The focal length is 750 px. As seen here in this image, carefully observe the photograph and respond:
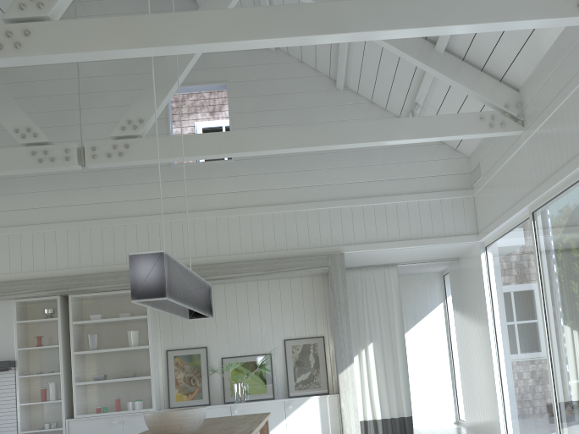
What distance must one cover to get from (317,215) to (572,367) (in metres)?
3.86

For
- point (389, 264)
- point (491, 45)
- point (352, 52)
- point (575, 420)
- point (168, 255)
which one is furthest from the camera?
point (389, 264)

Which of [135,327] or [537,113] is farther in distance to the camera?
[135,327]

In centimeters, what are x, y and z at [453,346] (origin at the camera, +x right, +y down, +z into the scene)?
(261, 207, 1167)

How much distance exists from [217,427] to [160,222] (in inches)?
162

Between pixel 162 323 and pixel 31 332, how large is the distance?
5.21ft

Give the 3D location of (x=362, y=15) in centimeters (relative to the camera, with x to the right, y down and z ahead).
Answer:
(44, -120, 453)

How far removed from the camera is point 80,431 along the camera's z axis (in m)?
8.69

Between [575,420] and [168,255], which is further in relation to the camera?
[575,420]

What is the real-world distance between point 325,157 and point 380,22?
4.64 m

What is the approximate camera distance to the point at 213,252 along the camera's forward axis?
8.97m

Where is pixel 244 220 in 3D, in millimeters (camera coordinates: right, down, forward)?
(-539, 45, 9031)

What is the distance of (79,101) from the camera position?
7000mm

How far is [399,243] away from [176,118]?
552cm

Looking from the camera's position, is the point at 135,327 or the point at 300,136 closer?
the point at 300,136

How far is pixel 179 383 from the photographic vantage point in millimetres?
8988

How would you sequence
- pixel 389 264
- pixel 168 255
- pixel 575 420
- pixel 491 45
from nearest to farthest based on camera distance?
pixel 168 255
pixel 575 420
pixel 491 45
pixel 389 264

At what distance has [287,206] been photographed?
29.6 feet

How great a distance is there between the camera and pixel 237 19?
179 inches

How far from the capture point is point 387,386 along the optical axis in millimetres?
9889

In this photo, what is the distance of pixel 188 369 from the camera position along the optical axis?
356 inches

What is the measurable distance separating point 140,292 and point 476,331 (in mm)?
6127

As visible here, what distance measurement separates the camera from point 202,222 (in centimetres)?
904
